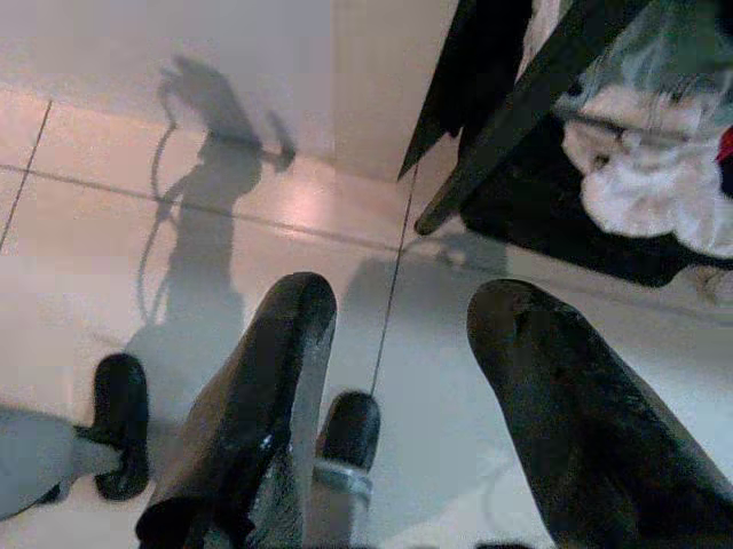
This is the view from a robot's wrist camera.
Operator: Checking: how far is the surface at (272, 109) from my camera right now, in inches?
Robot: 23.3
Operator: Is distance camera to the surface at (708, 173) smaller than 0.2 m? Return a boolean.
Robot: false
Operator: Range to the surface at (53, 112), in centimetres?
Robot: 67.9
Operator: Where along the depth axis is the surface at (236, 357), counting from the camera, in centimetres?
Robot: 7.0
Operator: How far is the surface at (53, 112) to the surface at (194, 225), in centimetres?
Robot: 27.5
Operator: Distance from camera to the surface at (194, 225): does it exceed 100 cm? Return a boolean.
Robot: false
